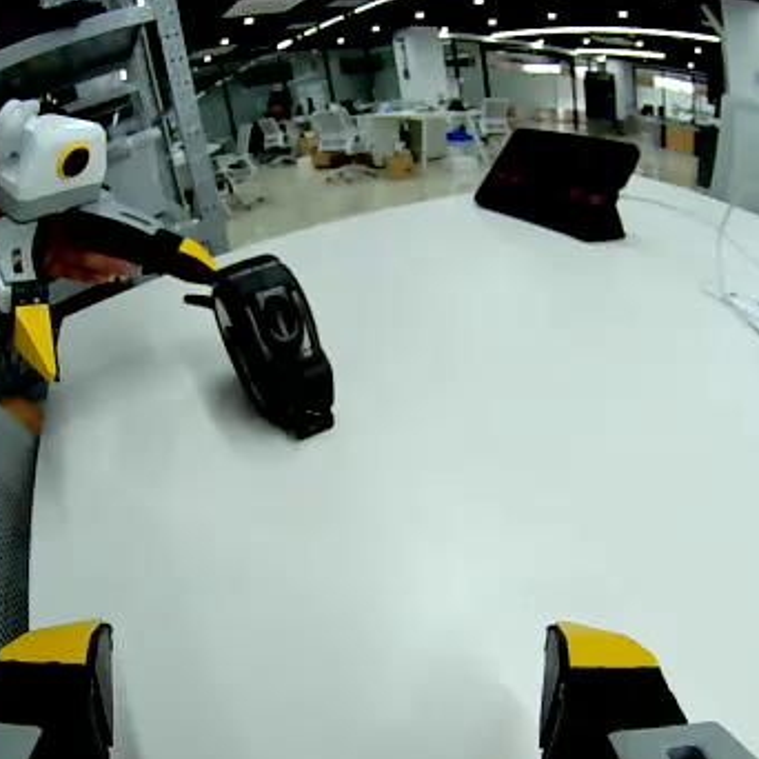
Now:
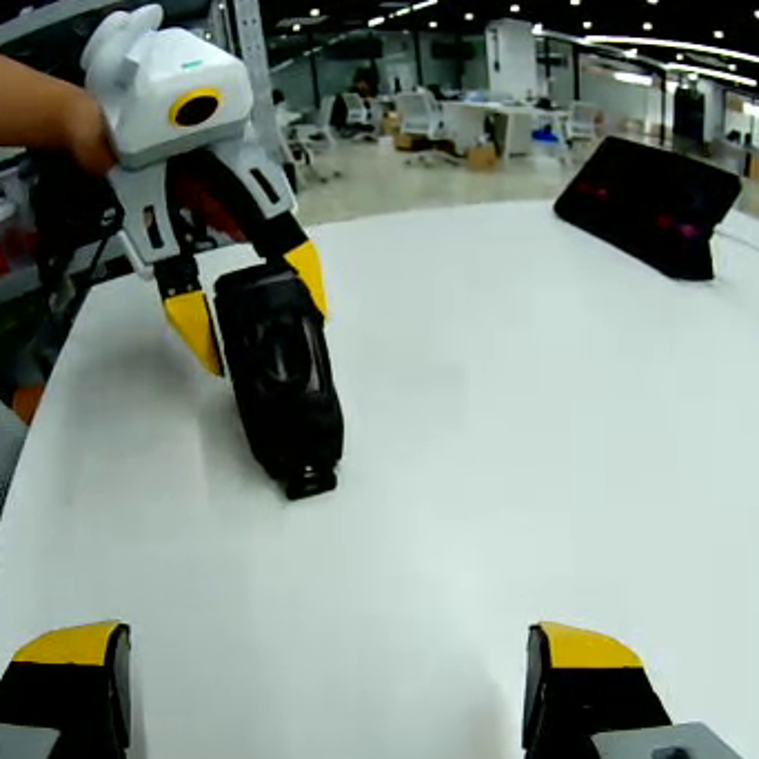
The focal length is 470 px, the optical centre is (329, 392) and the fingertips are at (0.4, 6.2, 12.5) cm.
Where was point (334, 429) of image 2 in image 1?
[326, 378]
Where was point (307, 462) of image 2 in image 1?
[307, 407]
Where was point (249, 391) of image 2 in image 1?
[254, 355]
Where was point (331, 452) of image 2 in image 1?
[326, 399]
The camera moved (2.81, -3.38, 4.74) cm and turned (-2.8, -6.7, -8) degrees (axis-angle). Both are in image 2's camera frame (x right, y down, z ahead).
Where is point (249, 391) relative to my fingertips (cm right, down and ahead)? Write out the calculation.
Match in image 1: (254, 355)
Lens distortion: small
Without the rotation = (254, 355) rotated by (2.8, 6.7, 8) degrees = (317, 326)
Parallax in x = 317 − 249 = 68 px
Pixels from centre = 317 − 329 = -12 px
Depth = (focal length × move right − pixels from centre × move ahead) ÷ parallax = (470 × 2.81 − (-12) × 4.74) ÷ 68 = (1320.7 − (-56.88)) ÷ 68 = 1377.58 ÷ 68 = 20.3 cm
Right of the camera = (x − centre x) × depth ÷ focal length = (249 − 329) × 20.3 ÷ 470 = -3.5 cm
Down from the camera = (y − centre y) × depth ÷ focal length = (391 − 392) × 20.3 ÷ 470 = 0.0 cm
From the fingertips = (right, down, depth) − fingertips = (-3.5, 0.0, 20.3) − (0.4, 6.2, 12.5) = (-3.9, -6.2, 7.8) cm
Is that point where the fingertips would close? no
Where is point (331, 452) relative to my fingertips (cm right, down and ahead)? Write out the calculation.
Match in image 1: (326, 399)
Lens distortion: small
Without the rotation = (326, 399) rotated by (2.8, 6.7, 8) degrees = (382, 379)
Parallax in y = 379 − 452 = -73 px
Pixels from centre = 379 − 392 = -13 px
Depth = (focal length × move down − pixels from centre × move ahead) ÷ parallax = (470 × (-3.38) − (-13) × 4.74) ÷ (-73) = (-1588.6 − (-61.62)) ÷ (-73) = -1526.98 ÷ (-73) = 20.9 cm
Right of the camera = (x − centre x) × depth ÷ focal length = (331 − 329) × 20.9 ÷ 470 = 0.1 cm
Down from the camera = (y − centre y) × depth ÷ focal length = (452 − 392) × 20.9 ÷ 470 = 2.7 cm
From the fingertips = (right, down, depth) − fingertips = (0.1, 2.7, 20.9) − (0.4, 6.2, 12.5) = (-0.3, -3.5, 8.4) cm
Is that point where the fingertips would close? no
